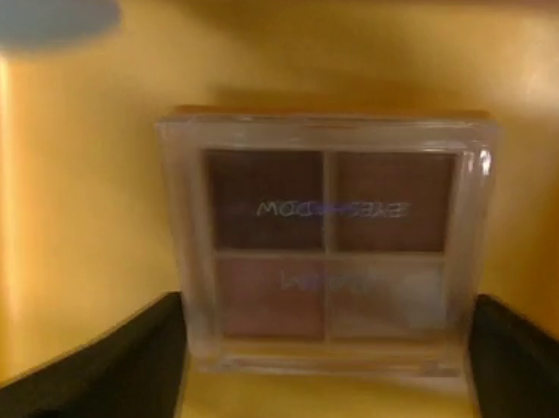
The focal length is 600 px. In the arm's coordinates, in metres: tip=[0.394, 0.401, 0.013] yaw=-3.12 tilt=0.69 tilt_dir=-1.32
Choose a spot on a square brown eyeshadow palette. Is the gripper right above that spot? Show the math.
Square brown eyeshadow palette: at (330, 230)
Spot straight below the gripper: (327, 304)
Offset right in the picture ≈ 0.004 m
Offset up in the picture ≈ 0.023 m
Picture right, in the arm's axes = (cos(yaw), sin(yaw)) = (cos(-3.12), sin(-3.12)) = (-1.000, -0.022)
Picture up, in the arm's axes = (-sin(yaw), cos(yaw)) = (0.022, -1.000)
Move = offset right × picture right + offset up × picture up = 0.004 × (-1.000, -0.022) + 0.023 × (0.022, -1.000) = (-0.003, -0.023) m
New position = tip + move = (0.394, 0.401) + (-0.003, -0.023) = (0.391, 0.378) m
Length of the move = √((-0.003)² + (-0.023)²) = 0.023 m
Lined up (within 0.02 m)? 0.023 ≥ 0.02, so no
